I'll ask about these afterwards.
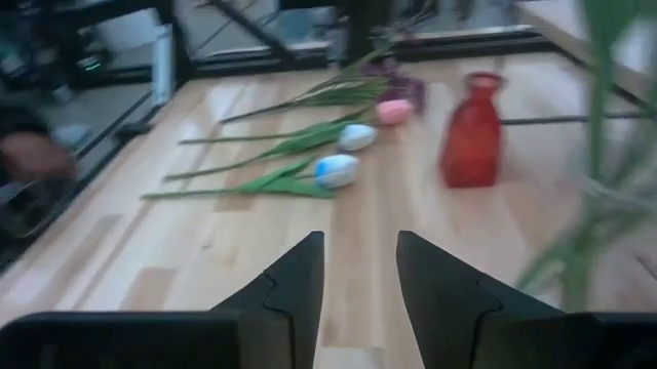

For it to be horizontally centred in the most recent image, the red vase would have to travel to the left.
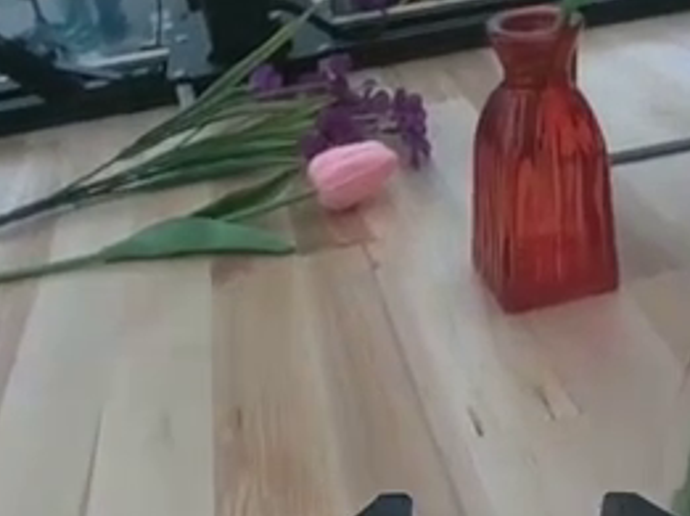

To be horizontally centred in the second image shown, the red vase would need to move left.
